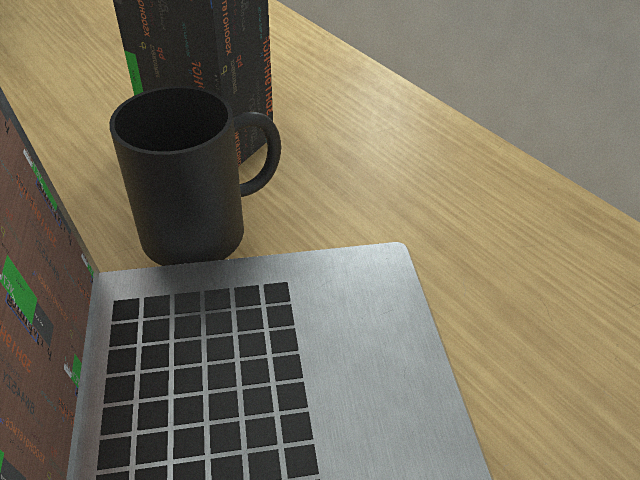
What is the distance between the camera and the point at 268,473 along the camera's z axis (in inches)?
12.09

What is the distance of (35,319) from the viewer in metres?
0.294

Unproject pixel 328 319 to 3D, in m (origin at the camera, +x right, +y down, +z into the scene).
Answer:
(0.005, 0.050, 0.378)

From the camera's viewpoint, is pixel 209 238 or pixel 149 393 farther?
pixel 209 238

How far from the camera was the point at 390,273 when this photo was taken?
40.6 centimetres

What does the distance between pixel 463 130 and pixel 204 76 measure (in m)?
0.239

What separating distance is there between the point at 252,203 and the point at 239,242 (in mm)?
45

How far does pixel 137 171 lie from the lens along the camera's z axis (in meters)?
0.365

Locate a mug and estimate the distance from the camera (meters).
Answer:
[189, 182], 0.368 meters

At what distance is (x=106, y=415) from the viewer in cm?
32.8

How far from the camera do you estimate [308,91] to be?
588 mm

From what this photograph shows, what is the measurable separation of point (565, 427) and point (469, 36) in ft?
2.050

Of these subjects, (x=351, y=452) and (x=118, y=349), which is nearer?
(x=351, y=452)

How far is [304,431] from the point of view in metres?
0.324

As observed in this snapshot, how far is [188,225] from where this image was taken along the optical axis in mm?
392

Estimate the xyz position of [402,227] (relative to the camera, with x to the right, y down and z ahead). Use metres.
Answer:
(0.062, -0.009, 0.456)

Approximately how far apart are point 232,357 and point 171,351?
37 mm

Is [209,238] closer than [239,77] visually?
Yes
